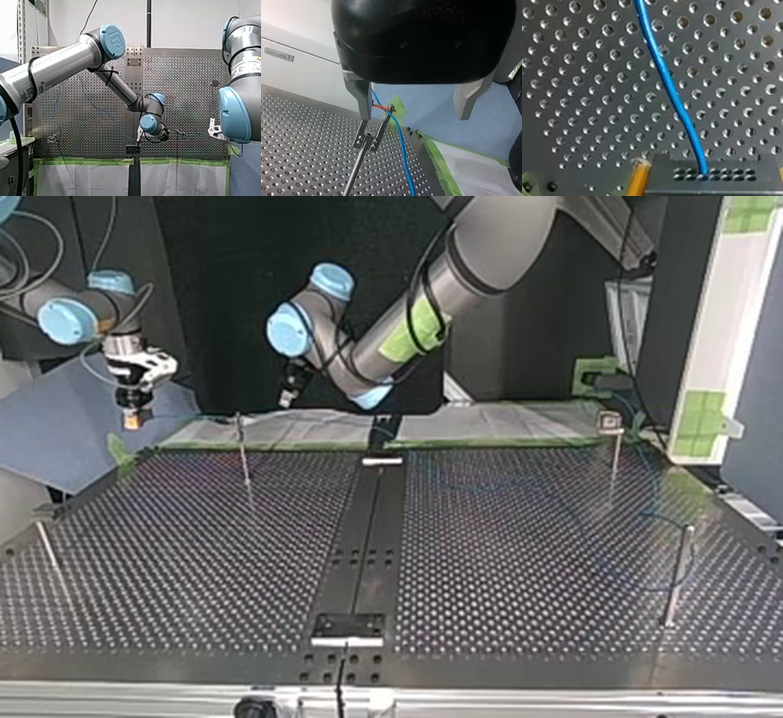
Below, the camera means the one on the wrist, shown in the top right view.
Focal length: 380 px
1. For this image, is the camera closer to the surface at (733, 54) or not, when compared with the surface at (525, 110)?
yes
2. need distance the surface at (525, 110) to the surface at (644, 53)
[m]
0.134 metres
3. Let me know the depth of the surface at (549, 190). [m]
0.417 metres
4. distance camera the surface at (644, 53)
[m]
0.312 metres
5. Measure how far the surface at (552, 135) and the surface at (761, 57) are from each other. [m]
0.212 metres
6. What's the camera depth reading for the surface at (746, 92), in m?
0.305 metres
